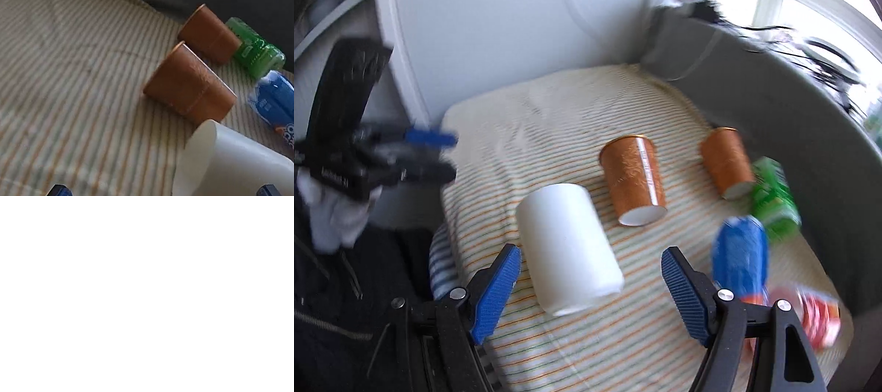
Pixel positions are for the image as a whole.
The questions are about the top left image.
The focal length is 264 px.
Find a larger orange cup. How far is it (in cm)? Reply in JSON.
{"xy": [188, 84], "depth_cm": 27.0}
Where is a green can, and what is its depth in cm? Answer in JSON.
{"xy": [255, 48], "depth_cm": 40.2}
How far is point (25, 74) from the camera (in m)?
0.248
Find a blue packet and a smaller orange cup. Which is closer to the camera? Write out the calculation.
Blue packet: at (287, 114), depth ~ 31.7 cm
Smaller orange cup: at (210, 40), depth ~ 37.5 cm
Compare the depths: 31.7 < 37.5
Closer to the camera: blue packet
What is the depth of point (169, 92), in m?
0.279
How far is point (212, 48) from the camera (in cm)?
38.0
